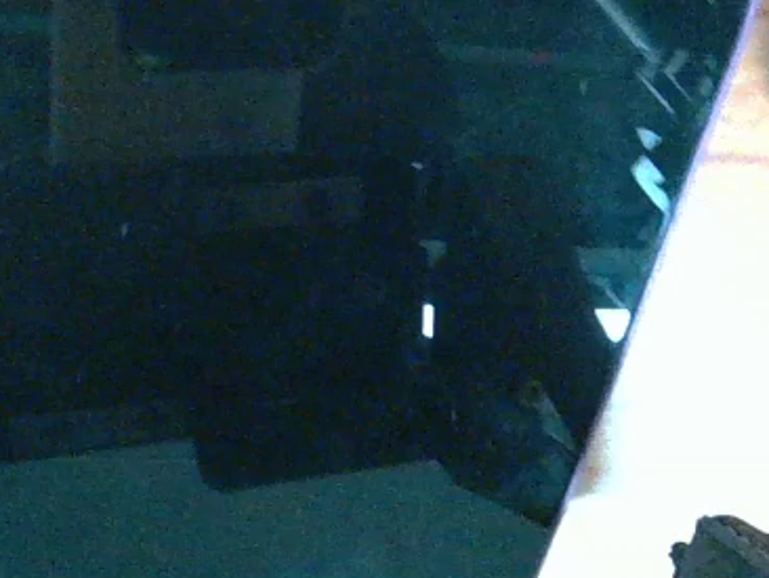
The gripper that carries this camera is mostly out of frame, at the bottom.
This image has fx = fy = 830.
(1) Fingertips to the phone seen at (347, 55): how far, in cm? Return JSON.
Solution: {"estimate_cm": 5.8}
